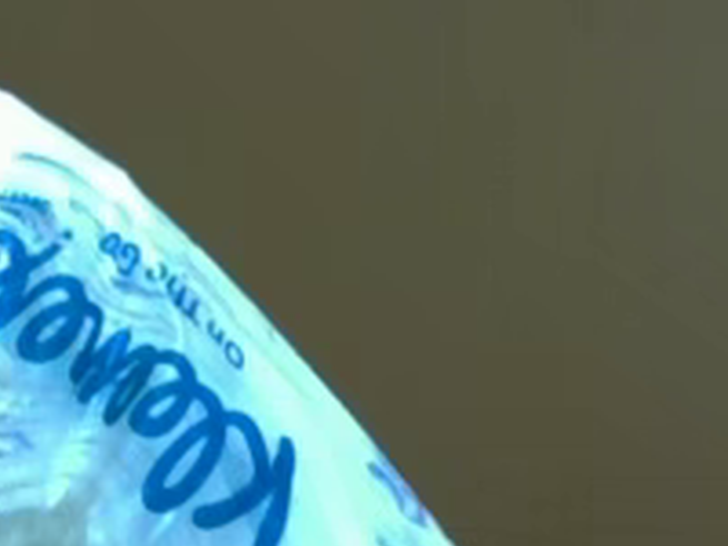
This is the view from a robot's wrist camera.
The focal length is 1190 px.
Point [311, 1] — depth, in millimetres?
Approximately 365 millimetres
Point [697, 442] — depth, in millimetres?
Approximately 441 millimetres
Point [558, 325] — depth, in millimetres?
Approximately 420 millimetres
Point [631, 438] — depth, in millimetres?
Approximately 442 millimetres
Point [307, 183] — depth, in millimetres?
Approximately 398 millimetres
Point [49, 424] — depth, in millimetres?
Approximately 73 millimetres
